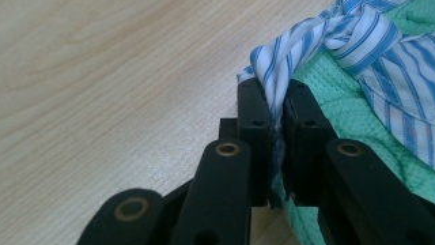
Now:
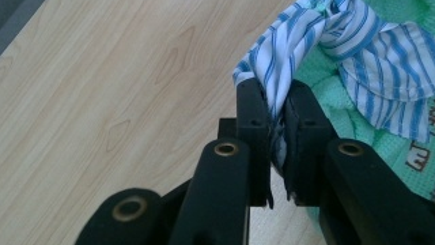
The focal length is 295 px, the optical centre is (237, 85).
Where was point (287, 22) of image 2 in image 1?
moved
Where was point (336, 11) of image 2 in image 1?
moved
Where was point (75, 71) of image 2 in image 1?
out of view
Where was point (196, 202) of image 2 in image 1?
on the gripper
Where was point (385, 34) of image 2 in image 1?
moved
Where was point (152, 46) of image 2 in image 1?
out of view
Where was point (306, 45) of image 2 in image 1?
moved
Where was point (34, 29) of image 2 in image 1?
out of view
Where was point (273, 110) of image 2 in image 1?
moved
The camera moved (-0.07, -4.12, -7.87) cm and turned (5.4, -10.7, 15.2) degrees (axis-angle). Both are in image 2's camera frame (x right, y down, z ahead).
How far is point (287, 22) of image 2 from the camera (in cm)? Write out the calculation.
In image 1: it moved, so can't triangulate
Depth by eye: about 9.1 cm
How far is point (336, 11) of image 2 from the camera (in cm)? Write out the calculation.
In image 1: it moved, so can't triangulate
Depth by eye: about 9.6 cm
